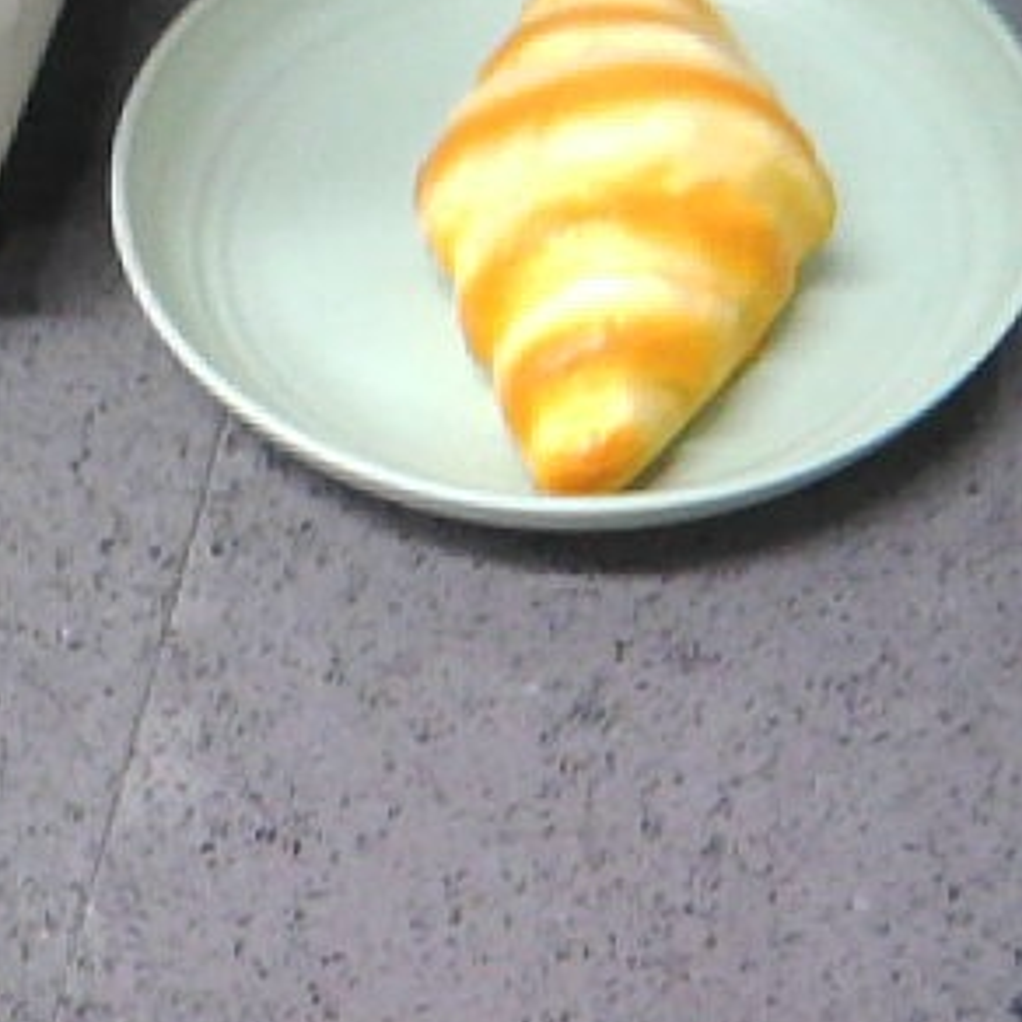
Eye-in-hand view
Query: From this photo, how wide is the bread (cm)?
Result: Approx. 7.4 cm.
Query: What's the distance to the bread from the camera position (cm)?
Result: Approx. 32.6 cm.
